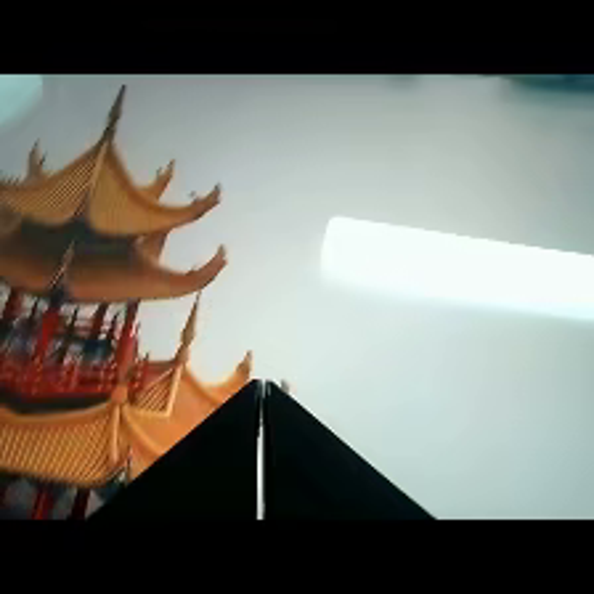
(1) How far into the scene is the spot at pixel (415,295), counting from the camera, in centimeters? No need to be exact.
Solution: 46 cm.
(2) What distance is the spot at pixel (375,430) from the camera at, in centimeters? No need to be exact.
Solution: 44 cm.
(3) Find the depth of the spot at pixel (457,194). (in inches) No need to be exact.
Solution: 19 in.
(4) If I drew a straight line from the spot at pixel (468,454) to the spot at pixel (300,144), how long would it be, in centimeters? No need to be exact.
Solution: 28 cm.
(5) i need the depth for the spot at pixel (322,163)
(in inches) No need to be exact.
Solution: 20 in.
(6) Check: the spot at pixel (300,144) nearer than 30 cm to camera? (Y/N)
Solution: N.
